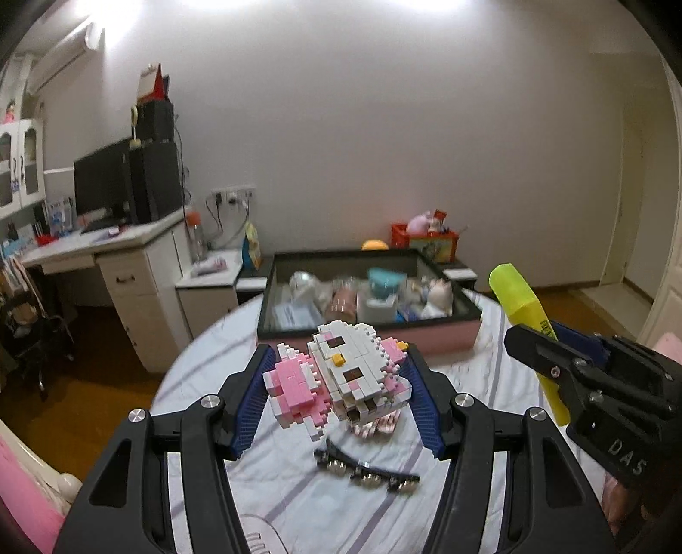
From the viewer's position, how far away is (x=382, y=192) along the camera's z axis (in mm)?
1383

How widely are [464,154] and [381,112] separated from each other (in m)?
0.552

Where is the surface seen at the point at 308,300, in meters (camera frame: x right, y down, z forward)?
(-0.046, 0.034, 0.374)

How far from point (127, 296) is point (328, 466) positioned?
1146 millimetres

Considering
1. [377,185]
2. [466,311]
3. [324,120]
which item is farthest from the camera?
[377,185]

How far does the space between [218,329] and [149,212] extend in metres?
0.957

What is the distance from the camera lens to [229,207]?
4.229 feet

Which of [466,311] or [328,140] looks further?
[328,140]

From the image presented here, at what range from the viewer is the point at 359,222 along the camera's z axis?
4.722ft

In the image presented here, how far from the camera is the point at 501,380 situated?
265mm

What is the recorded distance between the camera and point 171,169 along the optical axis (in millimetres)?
1028

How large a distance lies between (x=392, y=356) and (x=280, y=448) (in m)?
0.175

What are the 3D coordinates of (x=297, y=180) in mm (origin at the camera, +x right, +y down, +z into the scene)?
(-223, -503, 1297)

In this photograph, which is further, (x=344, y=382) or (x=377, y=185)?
(x=377, y=185)

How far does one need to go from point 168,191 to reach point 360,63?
3.841ft

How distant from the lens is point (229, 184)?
4.107 ft

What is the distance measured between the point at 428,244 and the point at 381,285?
0.983 meters

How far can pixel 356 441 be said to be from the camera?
0.211 meters

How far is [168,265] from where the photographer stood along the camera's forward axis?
3.270 ft

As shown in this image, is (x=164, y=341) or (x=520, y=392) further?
(x=164, y=341)

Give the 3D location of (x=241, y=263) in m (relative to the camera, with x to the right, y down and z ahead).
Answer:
(-0.488, -0.065, 1.234)

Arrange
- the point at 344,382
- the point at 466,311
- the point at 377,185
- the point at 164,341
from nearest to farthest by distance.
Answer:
the point at 344,382 < the point at 466,311 < the point at 164,341 < the point at 377,185

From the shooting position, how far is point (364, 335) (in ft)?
0.342
